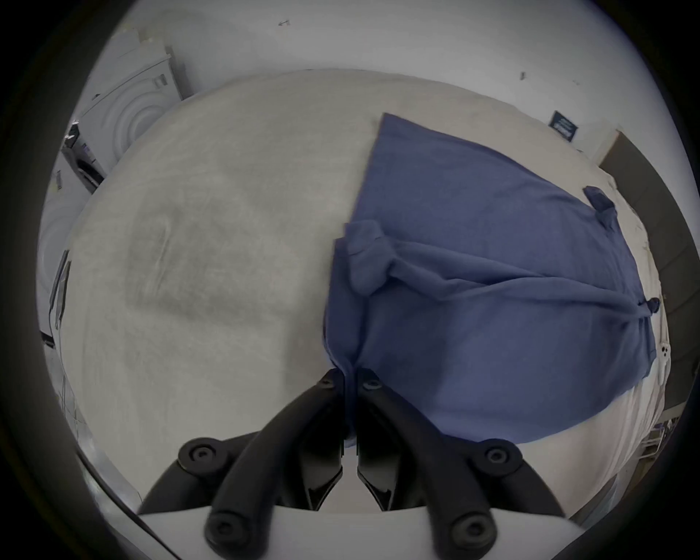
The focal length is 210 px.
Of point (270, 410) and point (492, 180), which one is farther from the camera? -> point (492, 180)
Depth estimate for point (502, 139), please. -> 24.2 cm
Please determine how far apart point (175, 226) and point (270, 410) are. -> 19.1 cm
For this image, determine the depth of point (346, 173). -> 17.3 cm
